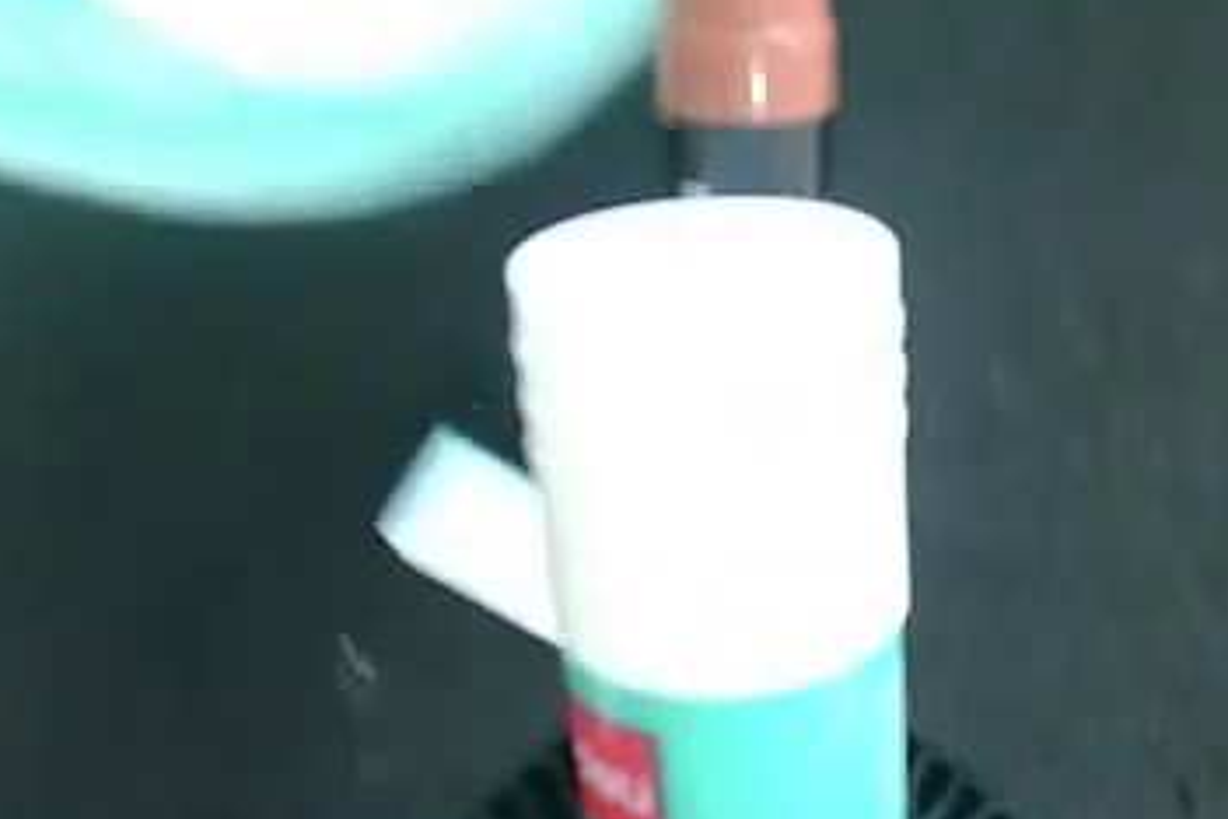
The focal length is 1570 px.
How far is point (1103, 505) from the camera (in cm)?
23.5
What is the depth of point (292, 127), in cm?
22.2
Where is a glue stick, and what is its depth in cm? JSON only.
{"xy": [711, 372], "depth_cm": 9.1}
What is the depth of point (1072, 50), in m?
0.235
